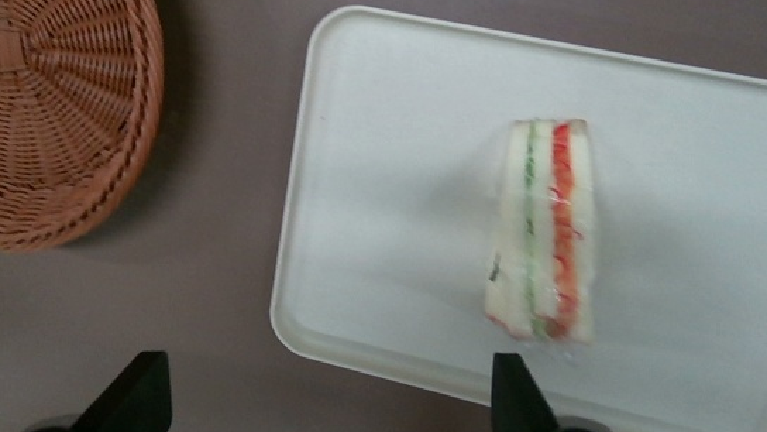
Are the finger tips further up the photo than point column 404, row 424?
Yes.
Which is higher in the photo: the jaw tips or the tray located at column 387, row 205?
The tray located at column 387, row 205 is higher in the photo.
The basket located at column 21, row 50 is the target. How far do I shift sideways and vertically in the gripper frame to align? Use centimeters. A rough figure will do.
Go 25 centimeters left and 11 centimeters up.
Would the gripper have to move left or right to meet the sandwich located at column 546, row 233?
That's right.
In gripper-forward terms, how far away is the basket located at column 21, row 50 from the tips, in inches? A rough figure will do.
11 inches.
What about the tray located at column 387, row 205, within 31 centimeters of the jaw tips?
Yes.
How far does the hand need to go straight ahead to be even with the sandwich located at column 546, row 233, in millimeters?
Roughly 178 millimeters.
